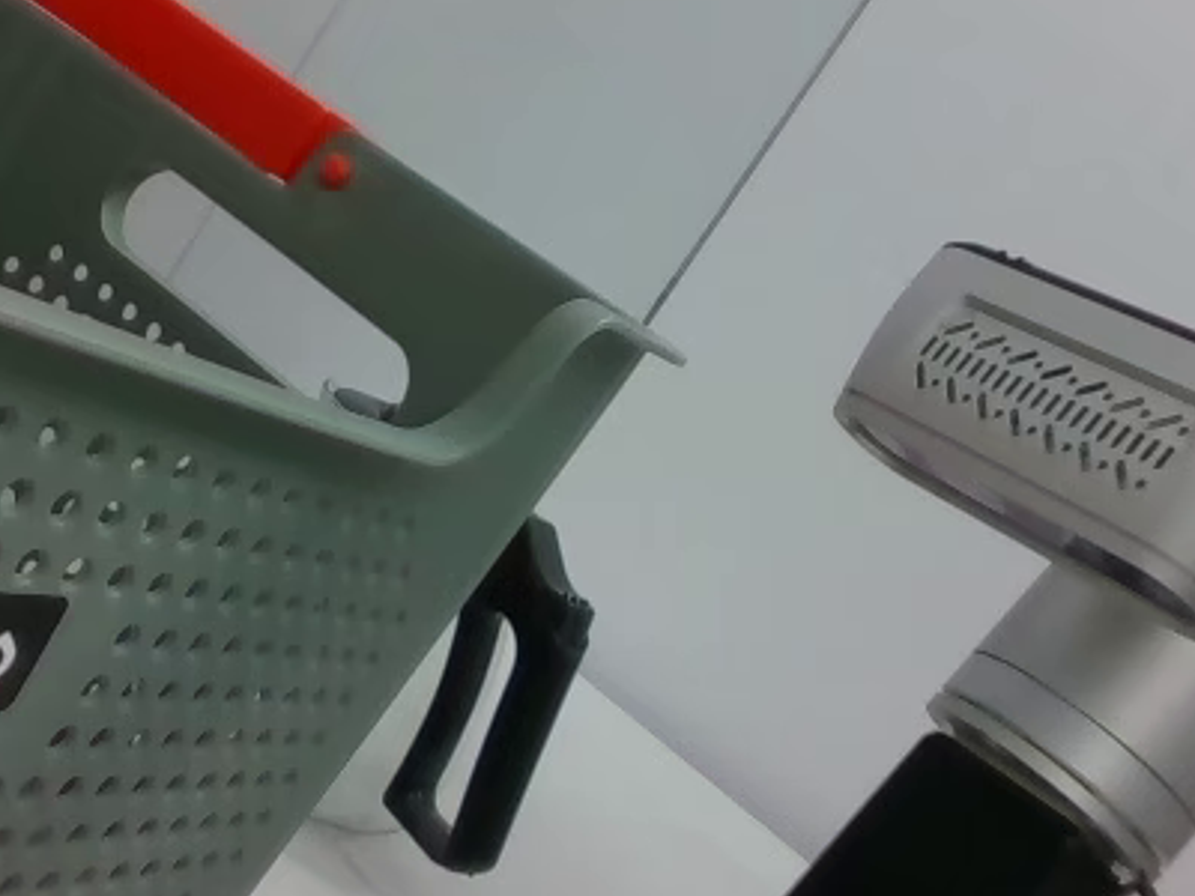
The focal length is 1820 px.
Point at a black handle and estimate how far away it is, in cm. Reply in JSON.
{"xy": [530, 595], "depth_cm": 54.3}
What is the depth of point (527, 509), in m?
0.371
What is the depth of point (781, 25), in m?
0.885
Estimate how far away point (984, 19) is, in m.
0.912
